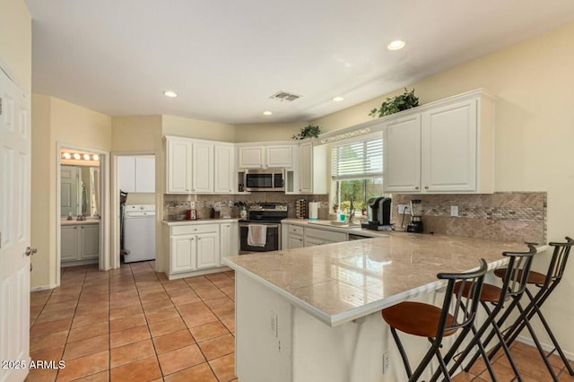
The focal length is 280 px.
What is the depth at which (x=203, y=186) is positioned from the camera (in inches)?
192

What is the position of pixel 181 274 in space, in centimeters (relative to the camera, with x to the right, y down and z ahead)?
(-170, 135, 448)

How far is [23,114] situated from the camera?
1.96 metres

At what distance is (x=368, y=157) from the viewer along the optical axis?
4062mm

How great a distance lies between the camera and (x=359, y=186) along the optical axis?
4.23 meters

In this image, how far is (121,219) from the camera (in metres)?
5.41

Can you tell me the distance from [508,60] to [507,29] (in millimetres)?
399

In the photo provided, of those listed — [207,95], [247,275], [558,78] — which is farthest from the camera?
[207,95]

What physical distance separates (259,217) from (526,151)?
12.3 ft

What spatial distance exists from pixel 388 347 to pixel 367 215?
2363mm

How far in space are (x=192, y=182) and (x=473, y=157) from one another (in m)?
4.01

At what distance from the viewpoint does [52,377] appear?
2.02 metres

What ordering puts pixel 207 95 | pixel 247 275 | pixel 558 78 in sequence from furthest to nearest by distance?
pixel 207 95, pixel 558 78, pixel 247 275

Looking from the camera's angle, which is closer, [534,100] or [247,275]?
[247,275]

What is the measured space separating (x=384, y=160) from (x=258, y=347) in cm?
257

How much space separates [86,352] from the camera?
234cm

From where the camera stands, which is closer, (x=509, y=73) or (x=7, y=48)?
(x=7, y=48)

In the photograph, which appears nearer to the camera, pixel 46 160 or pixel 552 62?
pixel 552 62

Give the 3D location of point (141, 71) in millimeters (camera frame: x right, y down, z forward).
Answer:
(-1616, -1328, 3082)

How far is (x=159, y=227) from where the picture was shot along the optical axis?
477 cm

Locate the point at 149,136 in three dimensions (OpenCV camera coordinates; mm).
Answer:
(-2367, -933, 4777)

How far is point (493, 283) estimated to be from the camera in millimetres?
2479

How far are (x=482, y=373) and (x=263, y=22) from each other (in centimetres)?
314
